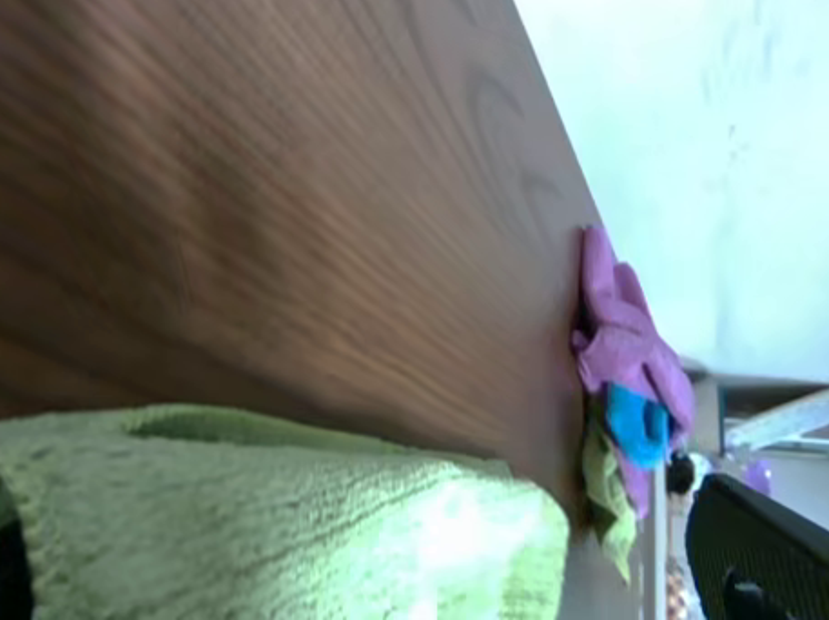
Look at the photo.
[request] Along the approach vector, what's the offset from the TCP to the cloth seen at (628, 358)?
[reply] 13.3 inches
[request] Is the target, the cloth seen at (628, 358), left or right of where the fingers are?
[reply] right
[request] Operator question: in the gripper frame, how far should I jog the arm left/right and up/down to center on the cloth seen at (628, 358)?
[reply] 6.9 inches to the right; 7.3 inches down
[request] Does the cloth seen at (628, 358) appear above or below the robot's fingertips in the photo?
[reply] above
